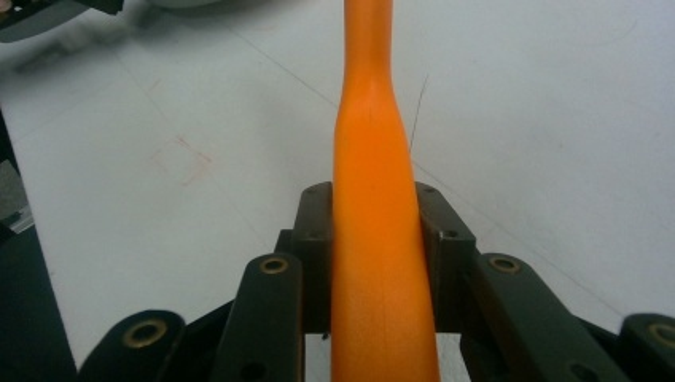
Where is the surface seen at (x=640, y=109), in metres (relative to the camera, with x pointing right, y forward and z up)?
(0.165, 0.187, 0.044)

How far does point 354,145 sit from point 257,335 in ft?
0.206

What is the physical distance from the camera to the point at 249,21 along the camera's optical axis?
304 millimetres

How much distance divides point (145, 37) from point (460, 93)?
0.292 meters

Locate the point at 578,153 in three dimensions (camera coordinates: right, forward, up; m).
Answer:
(0.127, 0.180, 0.019)

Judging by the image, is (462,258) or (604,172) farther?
(604,172)

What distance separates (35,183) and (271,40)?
0.204 m

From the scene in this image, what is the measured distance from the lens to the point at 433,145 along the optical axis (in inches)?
7.88

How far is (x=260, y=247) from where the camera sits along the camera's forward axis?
0.611 feet

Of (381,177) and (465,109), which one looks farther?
(465,109)

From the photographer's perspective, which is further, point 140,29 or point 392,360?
point 140,29

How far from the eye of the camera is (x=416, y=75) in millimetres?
232

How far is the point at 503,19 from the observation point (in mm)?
246

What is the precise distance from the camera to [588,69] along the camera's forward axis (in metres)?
0.208

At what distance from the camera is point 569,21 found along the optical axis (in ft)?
0.761

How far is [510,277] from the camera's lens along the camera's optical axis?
67 mm

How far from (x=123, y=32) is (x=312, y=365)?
35.7 cm

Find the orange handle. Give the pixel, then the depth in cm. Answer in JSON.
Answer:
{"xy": [374, 159], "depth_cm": 9.7}
